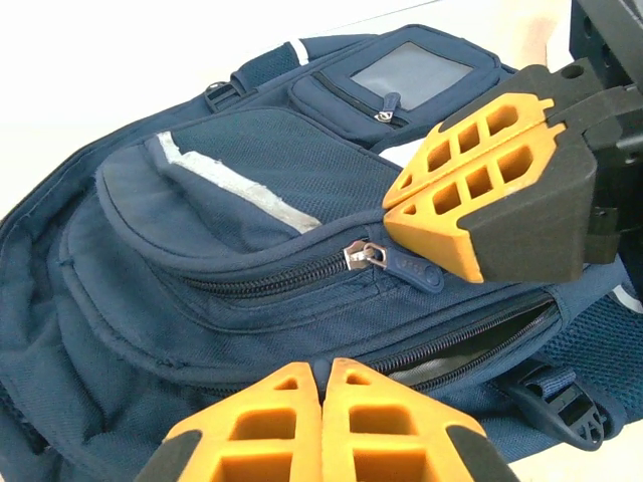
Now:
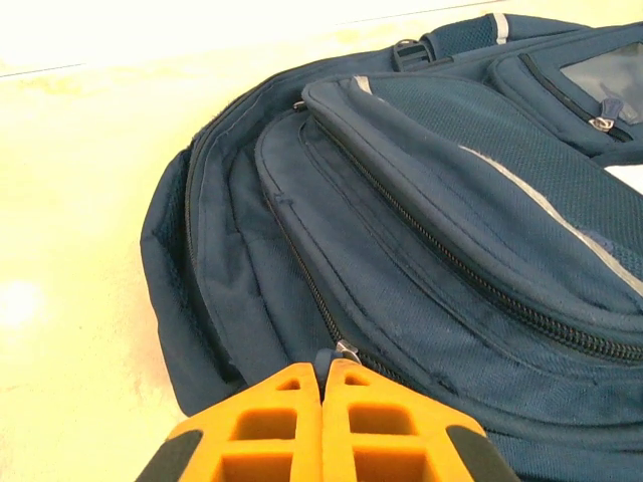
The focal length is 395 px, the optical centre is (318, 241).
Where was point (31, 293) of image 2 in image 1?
out of view
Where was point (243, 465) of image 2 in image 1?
on the gripper
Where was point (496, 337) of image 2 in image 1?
[229, 318]
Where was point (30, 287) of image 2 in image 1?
out of view
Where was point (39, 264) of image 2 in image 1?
out of view
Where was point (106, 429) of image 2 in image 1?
out of view
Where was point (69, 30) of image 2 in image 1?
out of view
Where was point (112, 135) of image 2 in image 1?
out of view
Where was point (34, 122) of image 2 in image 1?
out of view
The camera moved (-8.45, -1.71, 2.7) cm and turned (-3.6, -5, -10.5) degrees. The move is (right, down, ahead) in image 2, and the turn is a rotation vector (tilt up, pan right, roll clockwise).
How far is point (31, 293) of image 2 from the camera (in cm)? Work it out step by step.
Same point in image 1: out of view, so can't triangulate
Estimated depth ≈ 25.2 cm
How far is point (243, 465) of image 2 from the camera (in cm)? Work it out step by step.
Same point in image 1: it moves with the camera, so can't triangulate
Estimated depth ≈ 6.0 cm
